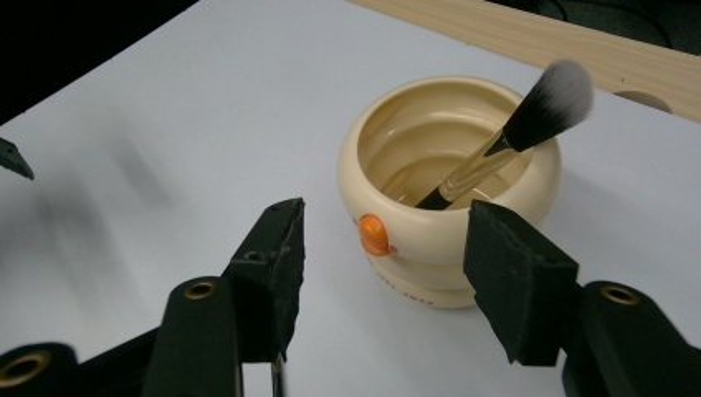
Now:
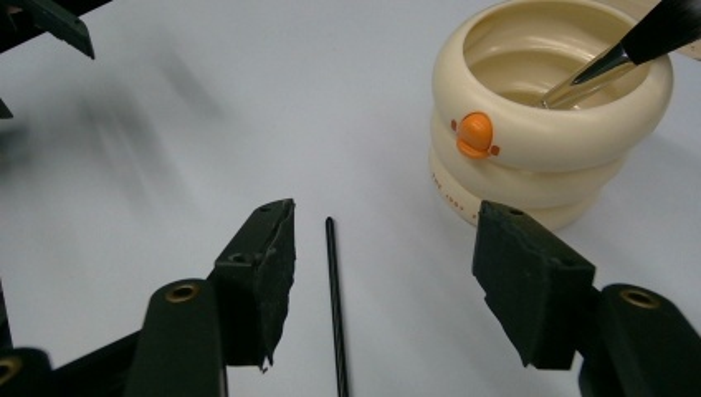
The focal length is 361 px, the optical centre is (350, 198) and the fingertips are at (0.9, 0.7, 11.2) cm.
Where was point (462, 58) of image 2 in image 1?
[355, 158]
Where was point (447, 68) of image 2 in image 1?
[344, 169]
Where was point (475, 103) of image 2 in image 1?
[366, 205]
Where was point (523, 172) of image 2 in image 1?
[424, 264]
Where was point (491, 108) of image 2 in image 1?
[381, 210]
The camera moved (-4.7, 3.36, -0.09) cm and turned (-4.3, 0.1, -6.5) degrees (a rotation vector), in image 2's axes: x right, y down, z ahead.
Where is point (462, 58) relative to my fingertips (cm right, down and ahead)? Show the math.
Same point in image 1: (355, 158)
Lens distortion: small
With the camera's turn undone = (355, 158) rotated by (4.3, -0.1, 6.5) degrees = (361, 131)
Parallax in x = 361 - 462 = -101 px
Pixels from centre = 361 - 350 = 11 px
Depth = (focal length * move right - pixels from centre * move ahead) / parallax = (361 * (-4.7) - 11 * (-0.09)) / (-101) = (-1696.7 - (-0.99)) / (-101) = -1695.71 / (-101) = 16.8 cm
Right of the camera = (x - centre x) * depth / focal length = (462 - 350) * 16.8 / 361 = 5.2 cm
Down from the camera = (y - centre y) * depth / focal length = (58 - 198) * 16.8 / 361 = -6.5 cm
From the fingertips = (right, down, depth) - fingertips = (5.2, -6.5, 16.8) - (0.9, 0.7, 11.2) = (4.3, -7.2, 5.6) cm
Is that point where the fingertips would close? no
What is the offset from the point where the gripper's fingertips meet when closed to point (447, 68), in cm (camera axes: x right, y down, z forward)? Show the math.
Same point in image 1: (344, 169)
Lens distortion: small
With the camera's turn undone = (344, 169) rotated by (4.3, -0.1, 6.5) degrees = (348, 141)
Parallax in x = 348 - 447 = -99 px
Pixels from centre = 348 - 350 = -2 px
Depth = (focal length * move right - pixels from centre * move ahead) / parallax = (361 * (-4.7) - (-2) * (-0.09)) / (-99) = (-1696.7 - 0.18) / (-99) = -1696.88 / (-99) = 17.1 cm
Right of the camera = (x - centre x) * depth / focal length = (447 - 350) * 17.1 / 361 = 4.6 cm
Down from the camera = (y - centre y) * depth / focal length = (68 - 198) * 17.1 / 361 = -6.2 cm
From the fingertips = (right, down, depth) - fingertips = (4.6, -6.2, 17.1) - (0.9, 0.7, 11.2) = (3.7, -6.9, 5.9) cm
Is that point where the fingertips would close? no
